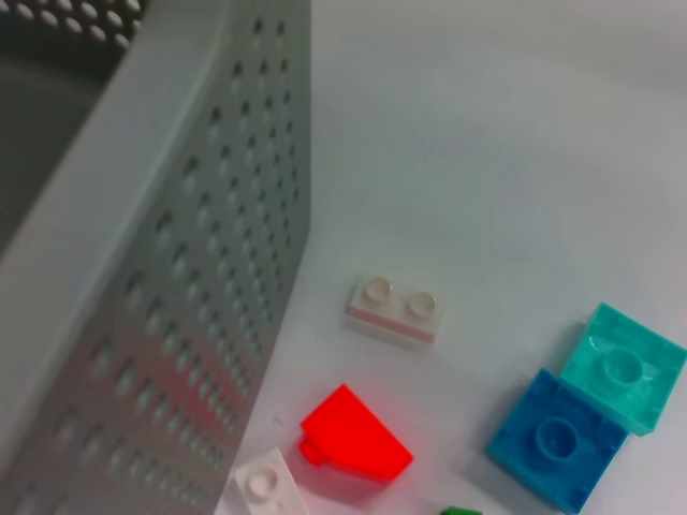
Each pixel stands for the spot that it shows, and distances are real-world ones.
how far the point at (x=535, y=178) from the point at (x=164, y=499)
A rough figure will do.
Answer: My estimate is 0.18 meters.
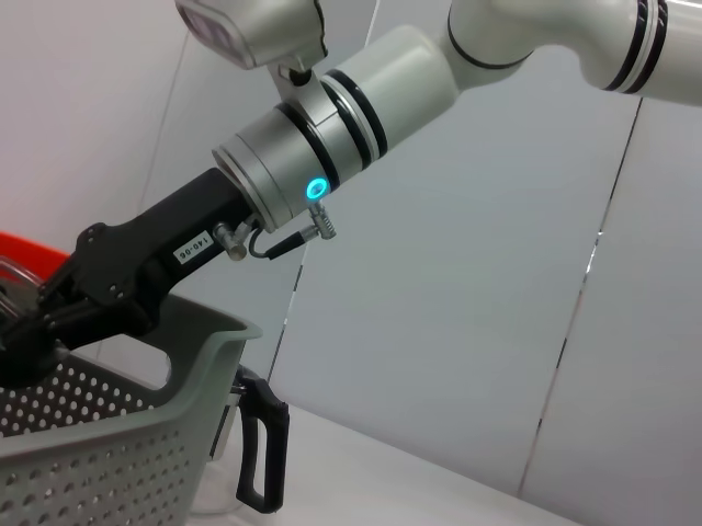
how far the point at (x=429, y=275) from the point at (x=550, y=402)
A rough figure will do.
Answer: My estimate is 0.24 meters.
